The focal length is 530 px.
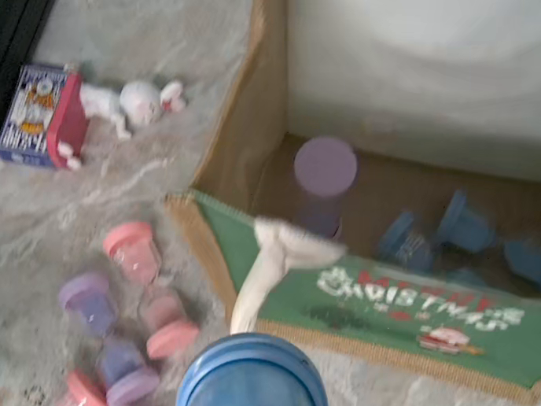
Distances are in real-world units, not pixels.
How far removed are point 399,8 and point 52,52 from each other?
0.366 m

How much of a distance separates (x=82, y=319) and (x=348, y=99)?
275 mm

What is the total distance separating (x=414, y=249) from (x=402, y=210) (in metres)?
0.045

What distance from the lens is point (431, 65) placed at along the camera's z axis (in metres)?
0.358

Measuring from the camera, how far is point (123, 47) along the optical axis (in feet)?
1.784

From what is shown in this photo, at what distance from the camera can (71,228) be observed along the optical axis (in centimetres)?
47.1

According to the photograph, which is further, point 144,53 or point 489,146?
point 144,53

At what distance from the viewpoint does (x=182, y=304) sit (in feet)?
1.461

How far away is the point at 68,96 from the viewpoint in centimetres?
47.5

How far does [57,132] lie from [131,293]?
14.7 cm

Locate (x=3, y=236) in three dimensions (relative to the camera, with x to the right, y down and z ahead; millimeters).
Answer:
(-245, 29, 466)

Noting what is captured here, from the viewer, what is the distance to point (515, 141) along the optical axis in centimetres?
41.8

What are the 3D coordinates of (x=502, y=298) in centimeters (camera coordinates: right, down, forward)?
(9.1, 3.7, 21.6)

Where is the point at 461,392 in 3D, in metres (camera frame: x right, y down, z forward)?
(0.152, 0.143, 0.423)

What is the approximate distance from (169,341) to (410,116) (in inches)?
9.66

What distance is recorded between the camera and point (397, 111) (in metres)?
0.417

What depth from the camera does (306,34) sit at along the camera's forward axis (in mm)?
363

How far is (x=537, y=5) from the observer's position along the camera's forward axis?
30.2 centimetres

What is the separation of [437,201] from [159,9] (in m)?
0.326
